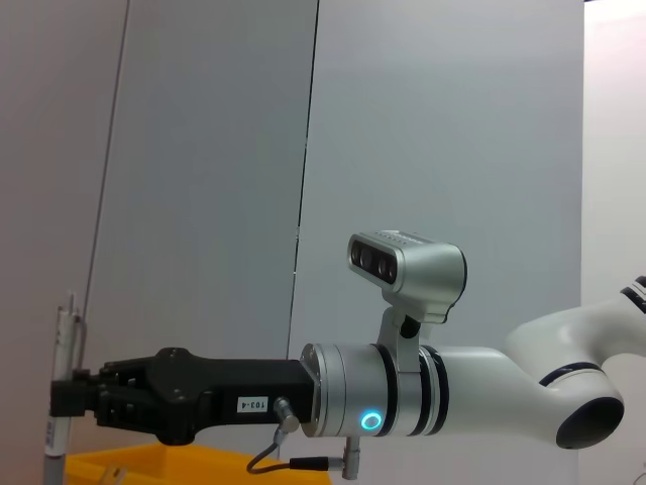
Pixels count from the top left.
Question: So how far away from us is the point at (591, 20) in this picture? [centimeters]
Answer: Close to 204.5 centimeters.

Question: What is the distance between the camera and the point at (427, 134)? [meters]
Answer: 0.907 meters.

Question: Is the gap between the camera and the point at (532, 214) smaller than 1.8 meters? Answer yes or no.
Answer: yes

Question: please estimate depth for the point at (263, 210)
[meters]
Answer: Close to 0.860 meters.

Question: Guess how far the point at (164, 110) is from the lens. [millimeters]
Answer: The depth is 667 millimeters.

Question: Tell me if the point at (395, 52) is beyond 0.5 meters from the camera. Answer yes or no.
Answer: yes

